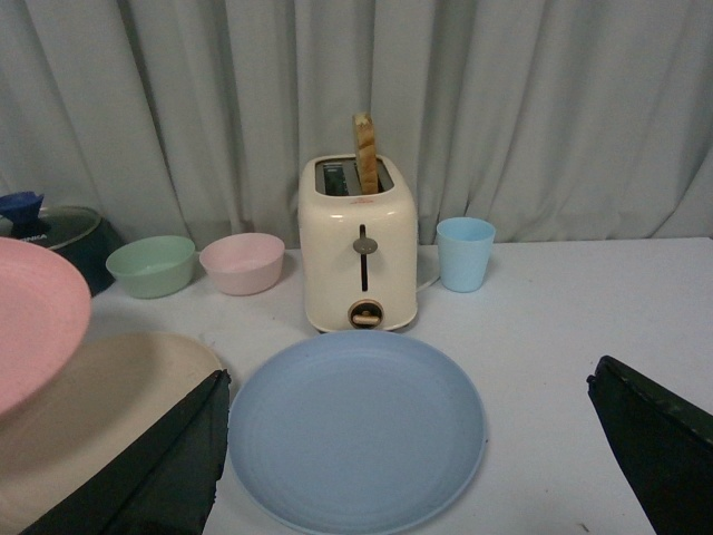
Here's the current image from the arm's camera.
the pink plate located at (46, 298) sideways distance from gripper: 294 mm left
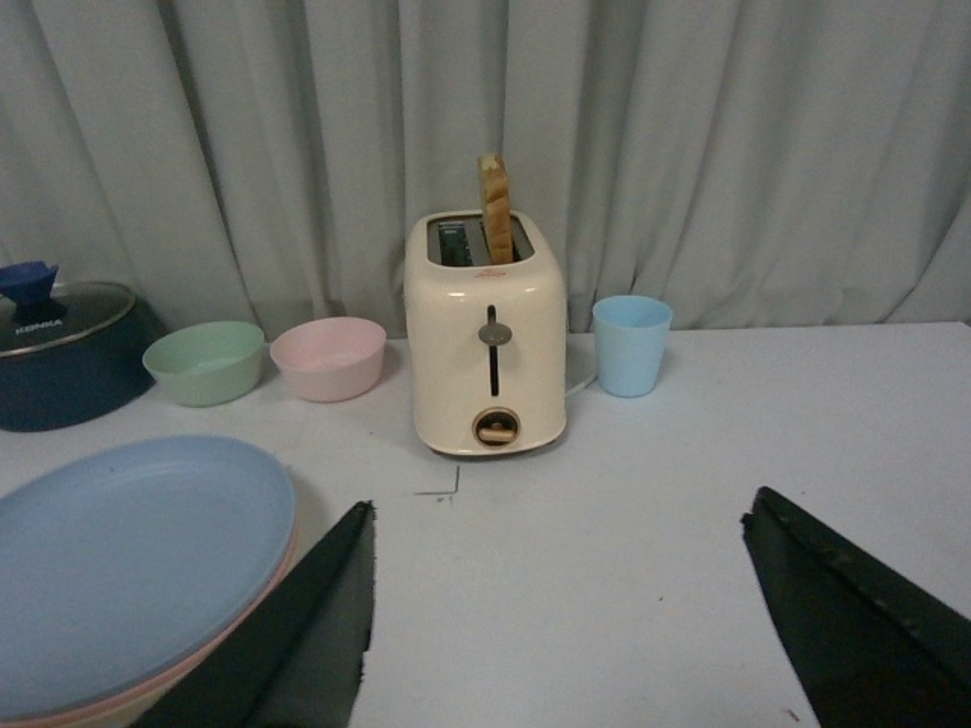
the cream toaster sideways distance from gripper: 8 mm left
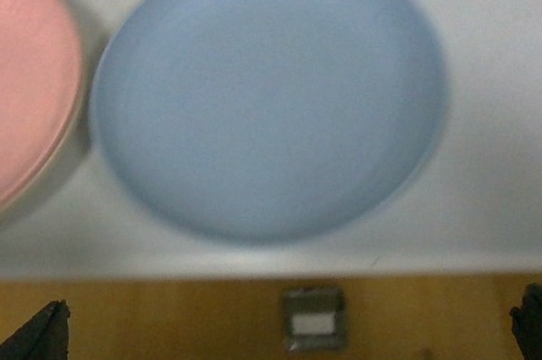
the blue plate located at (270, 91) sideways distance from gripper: 20 mm right
